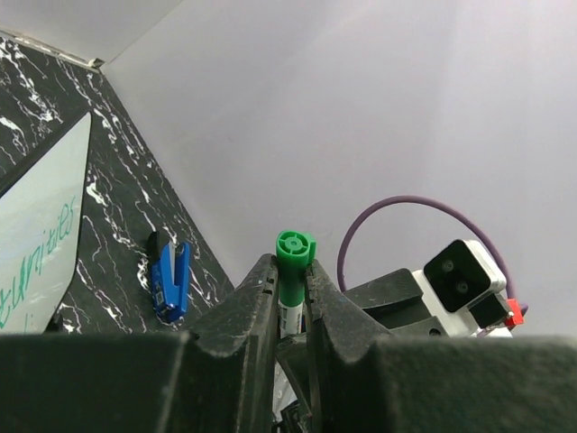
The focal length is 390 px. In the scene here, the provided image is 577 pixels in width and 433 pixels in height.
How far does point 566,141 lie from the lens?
0.65 meters

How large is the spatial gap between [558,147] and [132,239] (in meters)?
0.73

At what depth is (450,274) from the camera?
270 millimetres

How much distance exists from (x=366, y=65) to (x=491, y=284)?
591 mm

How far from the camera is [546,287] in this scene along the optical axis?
2.246 feet

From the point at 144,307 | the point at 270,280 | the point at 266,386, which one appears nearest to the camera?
the point at 266,386

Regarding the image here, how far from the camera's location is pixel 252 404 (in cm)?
6.9

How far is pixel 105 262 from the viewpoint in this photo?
0.53m

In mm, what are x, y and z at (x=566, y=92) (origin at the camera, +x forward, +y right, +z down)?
(648, 474, -211)

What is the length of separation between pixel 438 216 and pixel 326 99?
310mm

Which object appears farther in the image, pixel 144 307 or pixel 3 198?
pixel 144 307

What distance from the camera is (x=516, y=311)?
267 mm

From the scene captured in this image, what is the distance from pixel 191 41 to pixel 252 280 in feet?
2.70

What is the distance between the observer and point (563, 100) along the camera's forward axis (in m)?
0.65

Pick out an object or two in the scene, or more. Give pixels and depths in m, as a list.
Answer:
- whiteboard (21,234): 0.250 m
- round ribbed cap (295,245): 0.133 m

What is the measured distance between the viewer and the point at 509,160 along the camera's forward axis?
0.68m

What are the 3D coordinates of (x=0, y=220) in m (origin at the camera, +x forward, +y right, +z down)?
(0.215, -0.158, 0.002)
